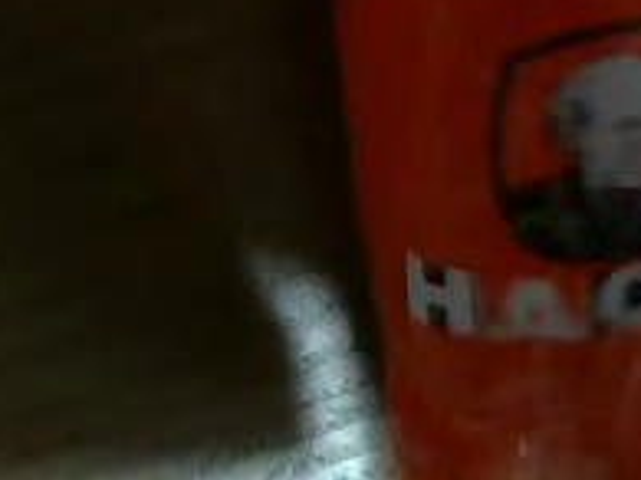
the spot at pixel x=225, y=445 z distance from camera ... 4.1 in
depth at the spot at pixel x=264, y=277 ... 3.9 in
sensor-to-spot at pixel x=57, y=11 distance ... 3.5 in
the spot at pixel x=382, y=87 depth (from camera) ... 3.5 in
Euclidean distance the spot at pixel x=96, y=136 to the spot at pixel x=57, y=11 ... 0.4 in
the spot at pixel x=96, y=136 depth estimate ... 3.6 in
